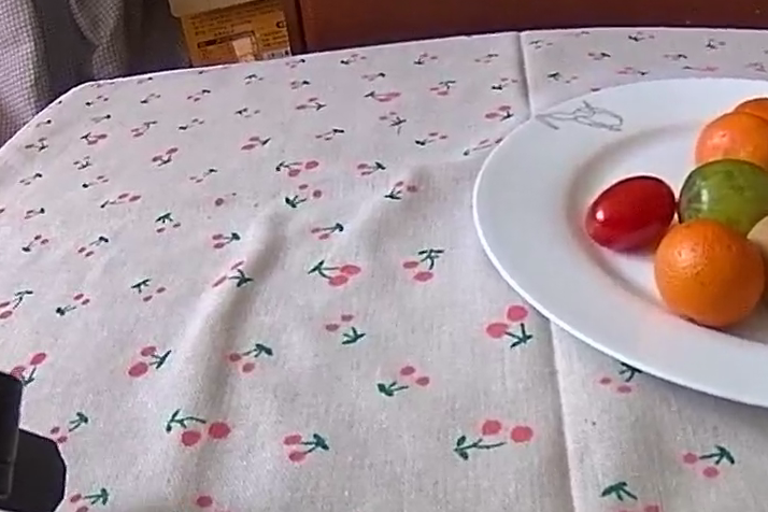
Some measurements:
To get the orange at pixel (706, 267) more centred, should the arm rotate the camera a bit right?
yes
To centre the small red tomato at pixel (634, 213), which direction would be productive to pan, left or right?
right
